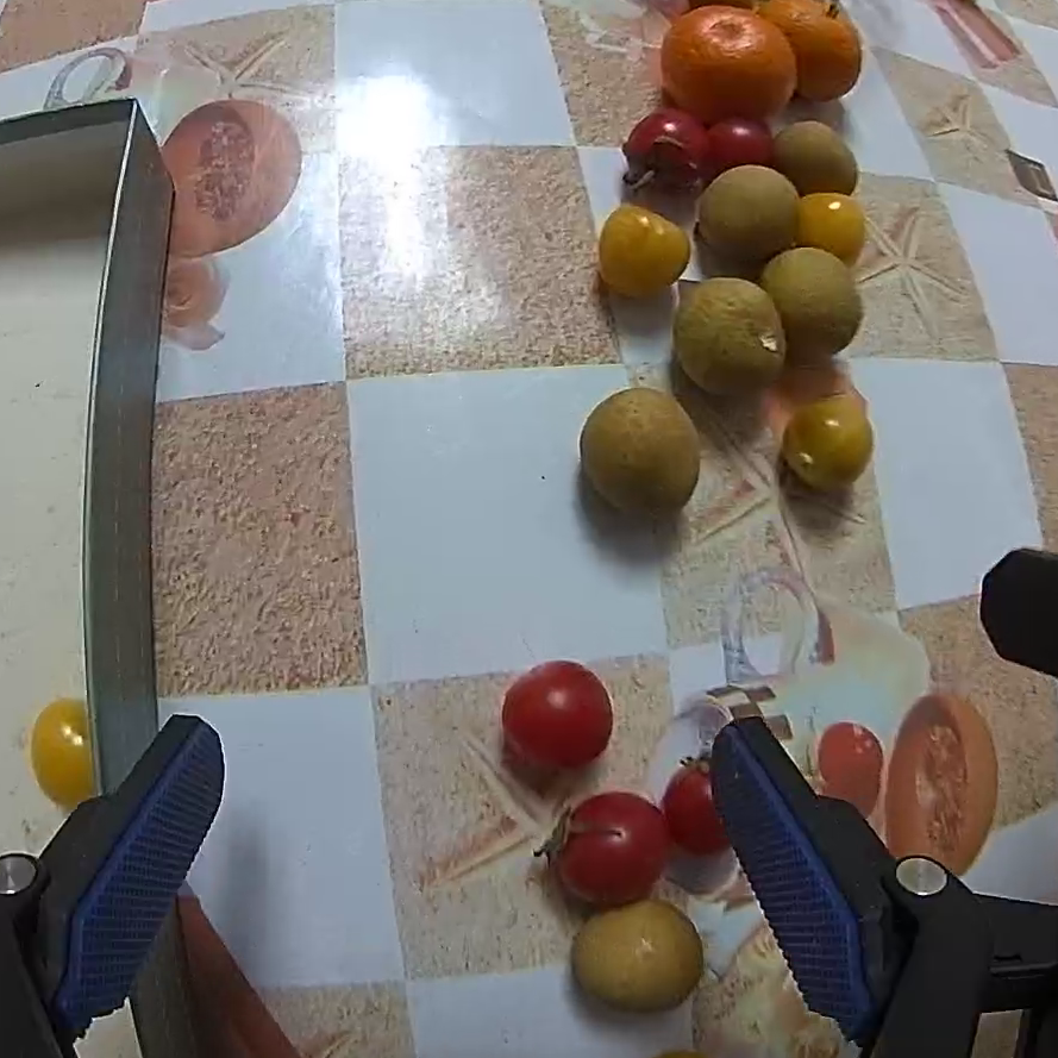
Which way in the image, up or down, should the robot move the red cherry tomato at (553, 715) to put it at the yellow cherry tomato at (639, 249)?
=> up
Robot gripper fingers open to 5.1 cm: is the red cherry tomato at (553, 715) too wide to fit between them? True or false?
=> False
